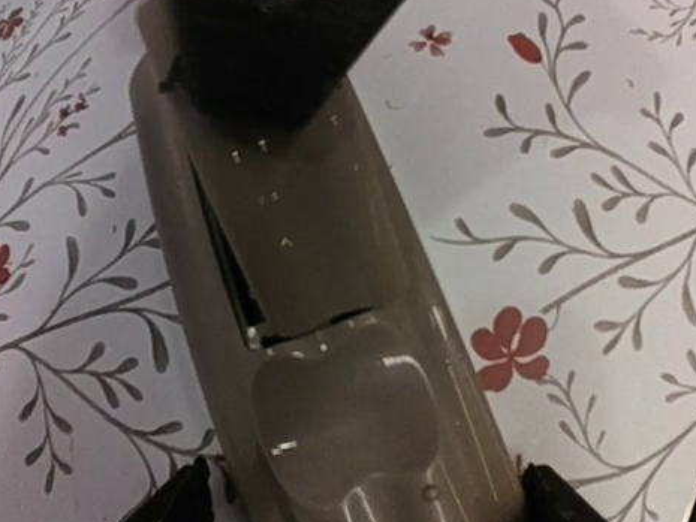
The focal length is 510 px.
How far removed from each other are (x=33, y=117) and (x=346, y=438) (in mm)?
124

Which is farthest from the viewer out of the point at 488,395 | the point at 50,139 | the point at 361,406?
the point at 50,139

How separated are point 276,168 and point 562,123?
0.08 metres

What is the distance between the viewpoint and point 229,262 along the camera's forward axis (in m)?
0.09

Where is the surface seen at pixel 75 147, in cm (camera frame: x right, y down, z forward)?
(-7.3, -3.0, 12.2)

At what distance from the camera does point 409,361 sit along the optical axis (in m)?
0.08

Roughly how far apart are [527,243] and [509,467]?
50 mm

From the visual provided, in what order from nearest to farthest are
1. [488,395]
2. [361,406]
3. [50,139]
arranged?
[361,406] < [488,395] < [50,139]

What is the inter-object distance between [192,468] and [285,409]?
27 mm

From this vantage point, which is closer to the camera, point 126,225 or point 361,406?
point 361,406

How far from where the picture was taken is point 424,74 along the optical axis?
0.12 metres

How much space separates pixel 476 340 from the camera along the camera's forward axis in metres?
0.11

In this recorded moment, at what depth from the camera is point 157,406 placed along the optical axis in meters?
0.10

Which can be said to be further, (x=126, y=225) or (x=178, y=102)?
(x=126, y=225)

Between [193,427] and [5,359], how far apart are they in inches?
2.16

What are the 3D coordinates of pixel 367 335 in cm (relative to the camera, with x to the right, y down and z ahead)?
(0.3, 1.2, 8.5)

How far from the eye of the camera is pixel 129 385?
0.348ft

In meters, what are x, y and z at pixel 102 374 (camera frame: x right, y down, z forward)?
(-0.056, 0.027, 0.107)

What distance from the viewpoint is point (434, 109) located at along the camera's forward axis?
4.70 inches

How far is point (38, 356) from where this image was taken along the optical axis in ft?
0.36

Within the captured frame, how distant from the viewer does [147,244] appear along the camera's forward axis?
4.49 inches

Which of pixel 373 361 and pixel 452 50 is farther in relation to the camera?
pixel 452 50

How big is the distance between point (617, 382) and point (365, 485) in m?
0.06
